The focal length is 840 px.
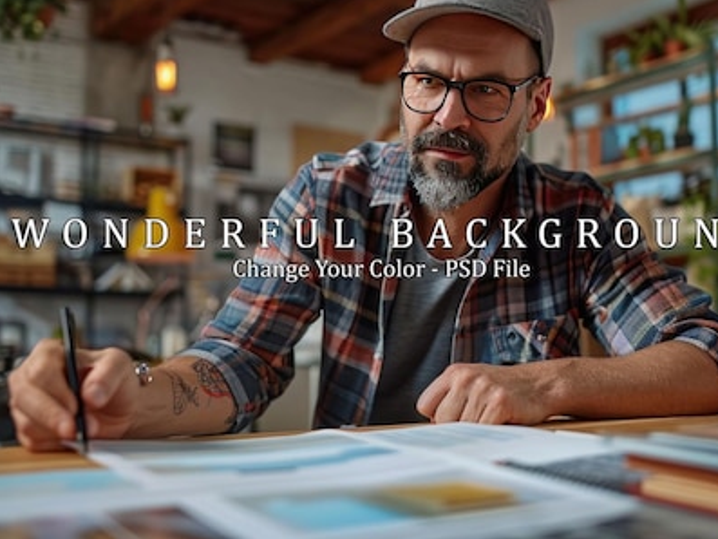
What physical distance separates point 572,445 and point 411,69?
913 millimetres

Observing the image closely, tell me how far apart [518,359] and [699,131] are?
358 centimetres

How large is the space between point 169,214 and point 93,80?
1.27 meters

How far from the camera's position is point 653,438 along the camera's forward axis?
0.66 m

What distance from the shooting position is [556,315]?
5.02 ft

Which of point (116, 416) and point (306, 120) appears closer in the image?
point (116, 416)

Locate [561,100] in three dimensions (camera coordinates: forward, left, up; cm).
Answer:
(503, -123, 103)

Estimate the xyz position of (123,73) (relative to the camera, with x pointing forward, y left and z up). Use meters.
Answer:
(6.48, 1.81, 1.51)

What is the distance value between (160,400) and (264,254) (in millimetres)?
595

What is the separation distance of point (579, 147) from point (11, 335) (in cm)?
398

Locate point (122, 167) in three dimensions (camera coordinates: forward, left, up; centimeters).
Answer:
(638, 179, 77)

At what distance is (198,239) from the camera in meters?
6.42

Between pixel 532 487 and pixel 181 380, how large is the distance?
0.58 m

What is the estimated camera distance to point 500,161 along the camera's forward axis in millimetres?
1529

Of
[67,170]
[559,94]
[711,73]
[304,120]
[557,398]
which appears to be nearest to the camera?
[557,398]

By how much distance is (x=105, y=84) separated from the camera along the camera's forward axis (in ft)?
21.0

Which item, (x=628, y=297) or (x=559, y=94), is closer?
(x=628, y=297)

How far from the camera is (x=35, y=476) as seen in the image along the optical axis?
0.61 m

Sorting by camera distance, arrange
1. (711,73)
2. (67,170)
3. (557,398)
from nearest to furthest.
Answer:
(557,398) → (711,73) → (67,170)

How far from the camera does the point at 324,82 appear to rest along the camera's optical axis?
7.37 m

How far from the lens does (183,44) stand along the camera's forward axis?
6633 mm

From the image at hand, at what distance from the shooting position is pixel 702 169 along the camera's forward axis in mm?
4437

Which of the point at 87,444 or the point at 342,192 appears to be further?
the point at 342,192
